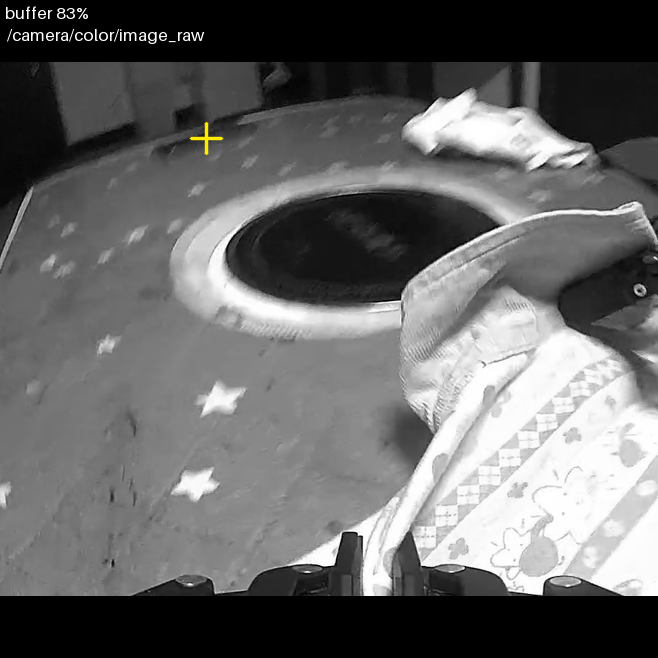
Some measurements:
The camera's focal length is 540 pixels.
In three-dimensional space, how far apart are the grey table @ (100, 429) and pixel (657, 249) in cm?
28

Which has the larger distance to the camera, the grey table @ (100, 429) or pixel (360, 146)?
pixel (360, 146)

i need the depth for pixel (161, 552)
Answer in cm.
20

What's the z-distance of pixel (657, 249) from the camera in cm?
18

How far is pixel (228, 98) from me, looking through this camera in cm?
420

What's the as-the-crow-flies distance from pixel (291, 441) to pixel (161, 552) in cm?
8

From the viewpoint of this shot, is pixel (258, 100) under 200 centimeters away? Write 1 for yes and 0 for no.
0

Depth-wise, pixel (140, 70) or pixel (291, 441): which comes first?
pixel (291, 441)

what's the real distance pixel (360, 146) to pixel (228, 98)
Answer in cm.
403

